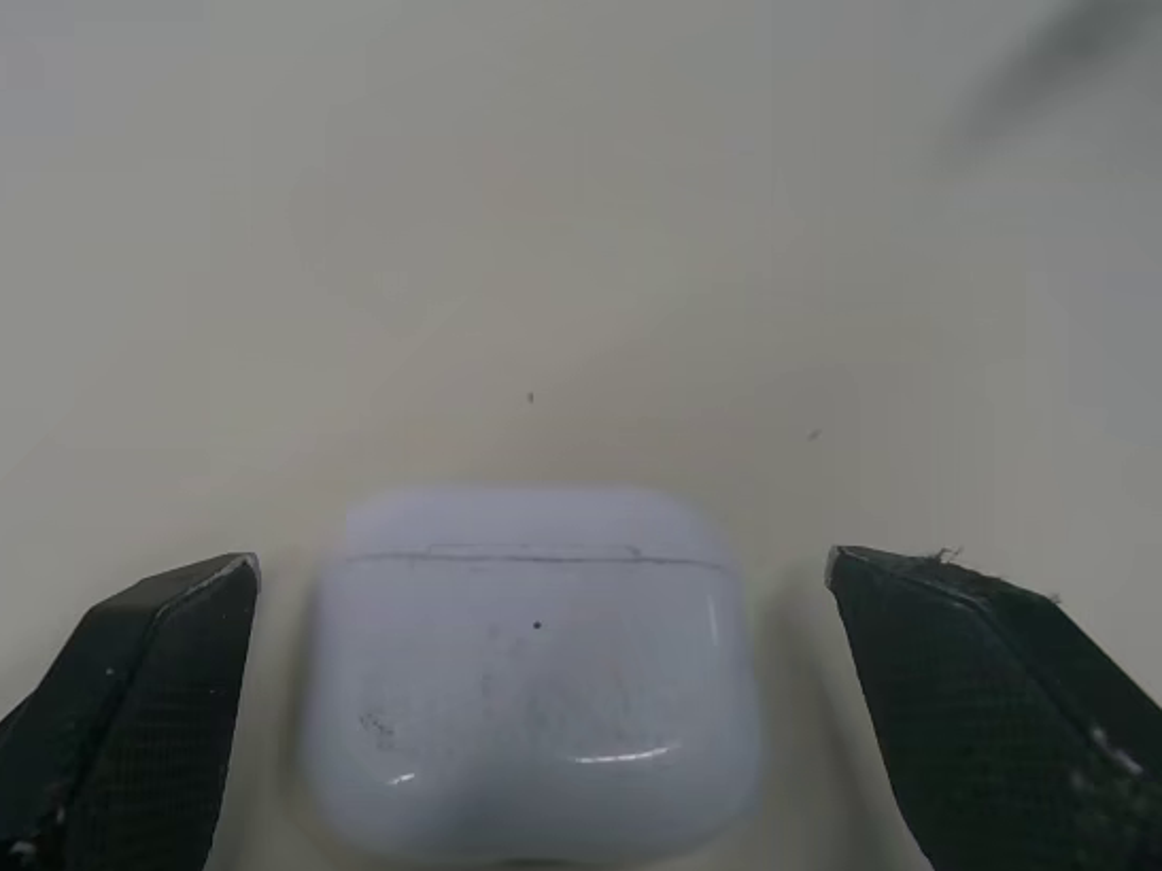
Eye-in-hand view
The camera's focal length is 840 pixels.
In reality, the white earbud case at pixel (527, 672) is 4.8cm wide.
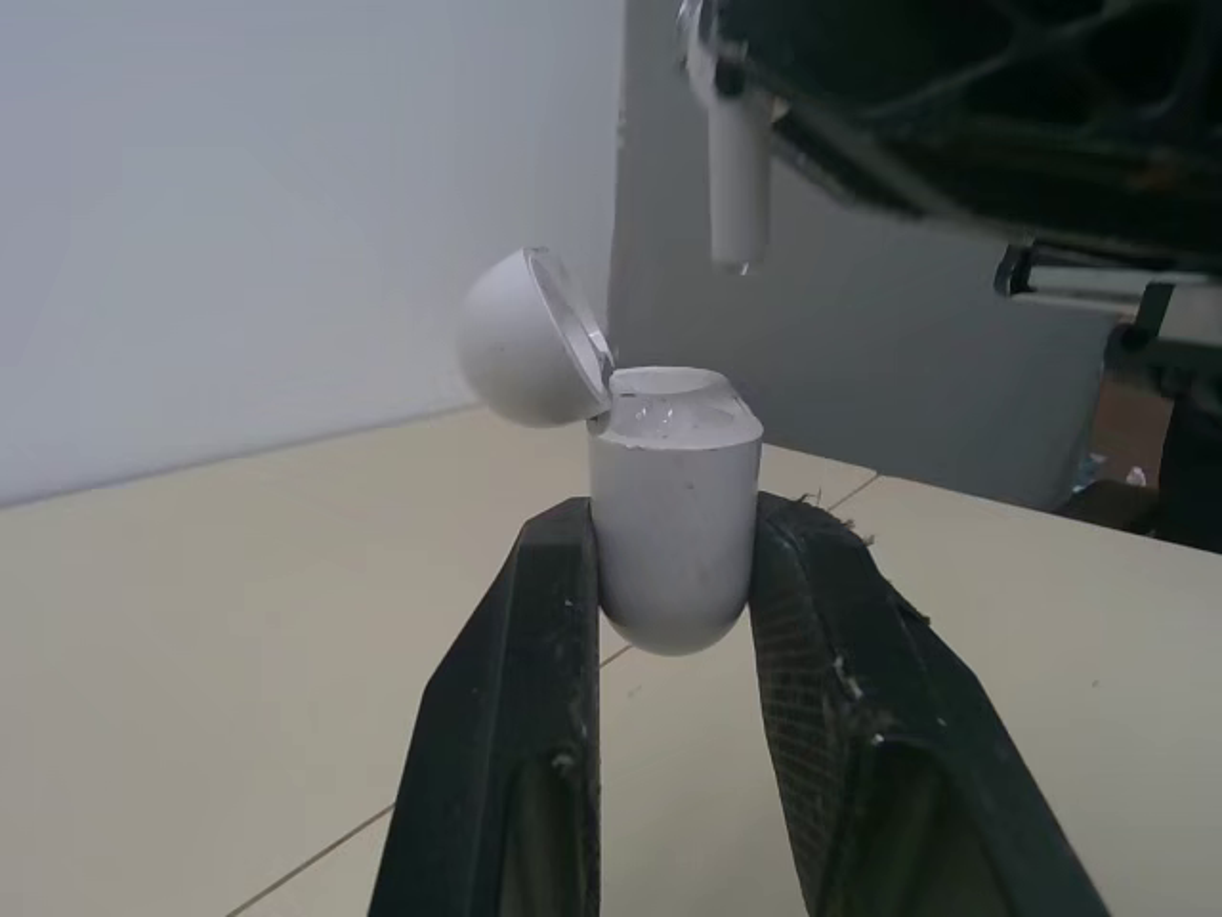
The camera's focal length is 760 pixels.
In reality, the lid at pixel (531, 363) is 1.6cm wide.
